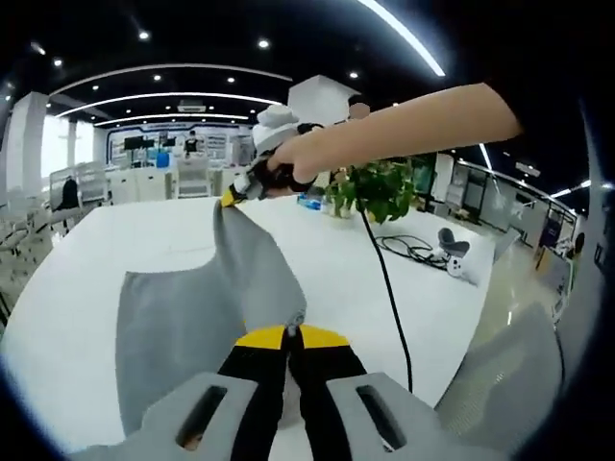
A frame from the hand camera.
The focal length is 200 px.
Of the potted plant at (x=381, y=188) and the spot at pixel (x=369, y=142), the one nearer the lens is the spot at pixel (x=369, y=142).
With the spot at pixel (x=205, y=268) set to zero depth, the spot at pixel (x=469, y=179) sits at 4.13 m.
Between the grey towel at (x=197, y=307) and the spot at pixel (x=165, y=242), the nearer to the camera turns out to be the grey towel at (x=197, y=307).
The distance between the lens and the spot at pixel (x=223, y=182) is 2.60 m.
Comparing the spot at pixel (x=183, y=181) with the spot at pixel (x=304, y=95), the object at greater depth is the spot at pixel (x=304, y=95).
